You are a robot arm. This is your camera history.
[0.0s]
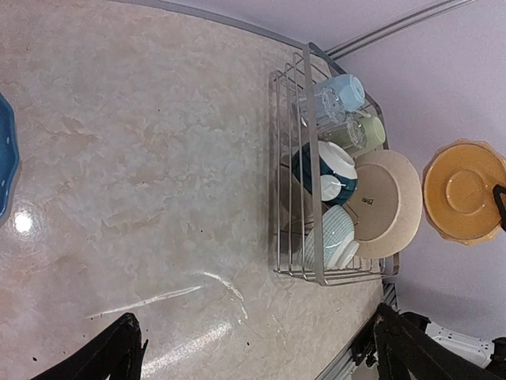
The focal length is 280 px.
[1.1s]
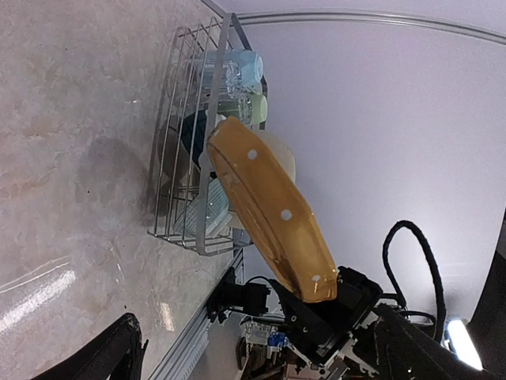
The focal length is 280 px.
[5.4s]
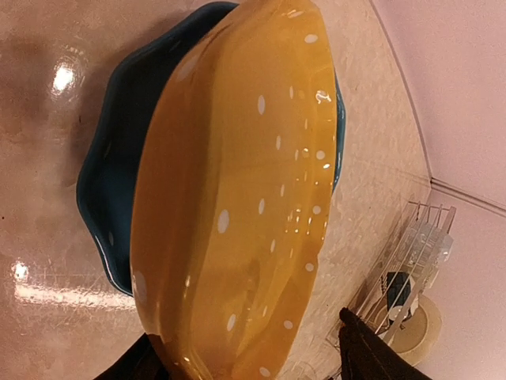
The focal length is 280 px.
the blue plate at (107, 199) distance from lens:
10.9 centimeters.
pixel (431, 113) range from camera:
45.7 centimeters.
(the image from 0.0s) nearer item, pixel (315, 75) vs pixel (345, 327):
Pixel (345, 327).
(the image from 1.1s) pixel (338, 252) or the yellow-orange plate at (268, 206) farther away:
Pixel (338, 252).
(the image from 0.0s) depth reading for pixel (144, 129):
32.4 centimeters.
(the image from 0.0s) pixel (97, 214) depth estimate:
26.7 centimeters.
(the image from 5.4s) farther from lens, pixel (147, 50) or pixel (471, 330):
Pixel (471, 330).
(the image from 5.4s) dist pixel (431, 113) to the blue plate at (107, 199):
56.0 centimeters.
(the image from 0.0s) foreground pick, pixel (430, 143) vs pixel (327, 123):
Pixel (327, 123).
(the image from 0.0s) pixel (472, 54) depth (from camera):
49.6 centimeters.
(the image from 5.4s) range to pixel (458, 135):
46.7 centimeters.
